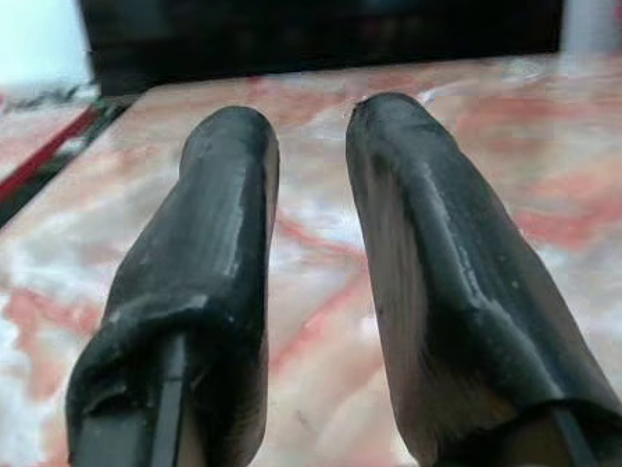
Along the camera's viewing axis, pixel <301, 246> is 34.4 cm out.
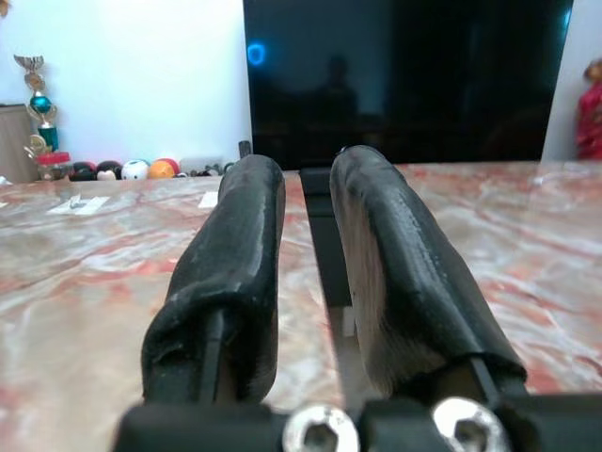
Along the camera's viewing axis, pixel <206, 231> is 7.7 cm out.
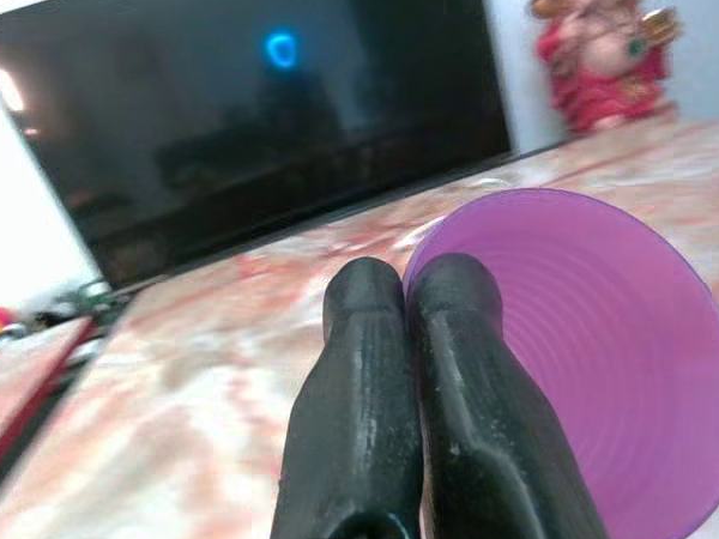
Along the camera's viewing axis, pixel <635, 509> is 10.2 cm out.
